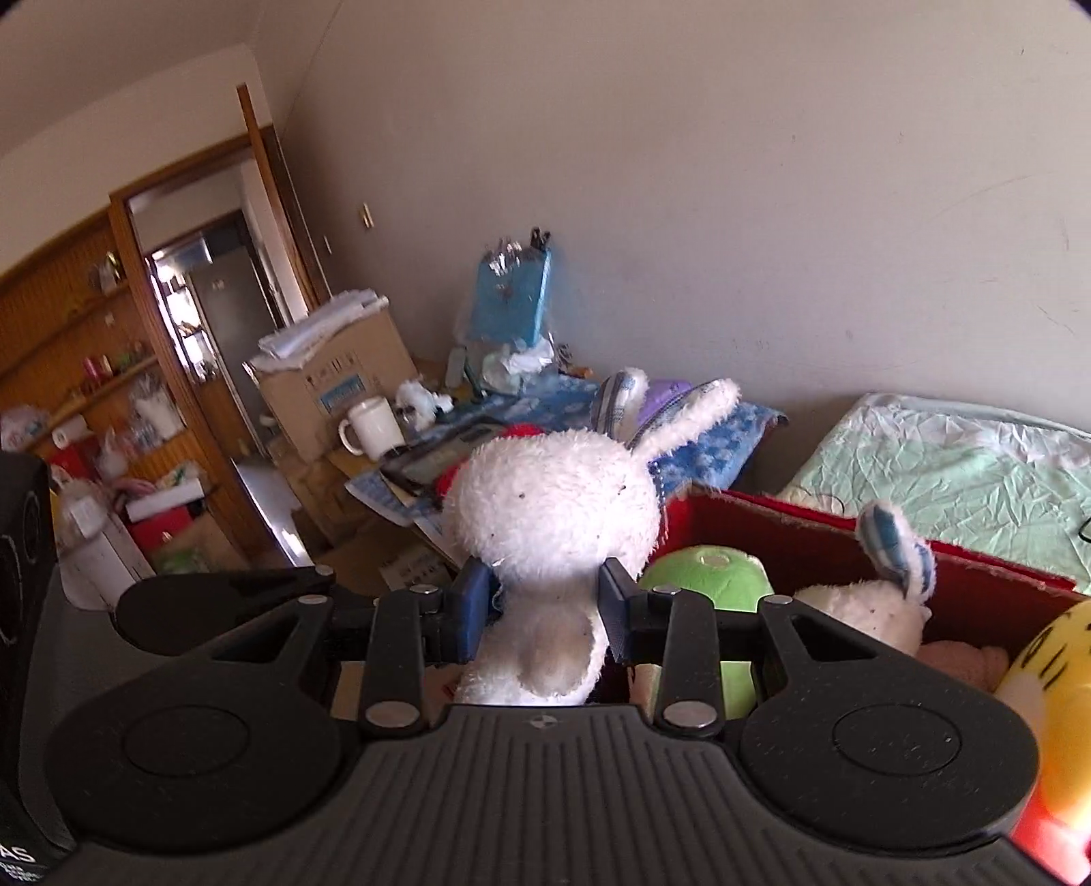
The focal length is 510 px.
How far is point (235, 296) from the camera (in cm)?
340.8
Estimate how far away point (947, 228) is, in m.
0.377
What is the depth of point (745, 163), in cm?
53.5
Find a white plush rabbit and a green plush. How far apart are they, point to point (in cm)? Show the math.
White plush rabbit: at (539, 509), depth ≈ 12.9 cm
Green plush: at (729, 576), depth ≈ 19.6 cm
Difference in the image plane ≈ 8.7 cm
Depth difference = 19.6 - 12.9 = 6.7 cm
Total distance = sqrt(difference in the image plane^2 + depth difference^2) = sqrt(8.7^2 + 6.7^2) = 11.0 cm
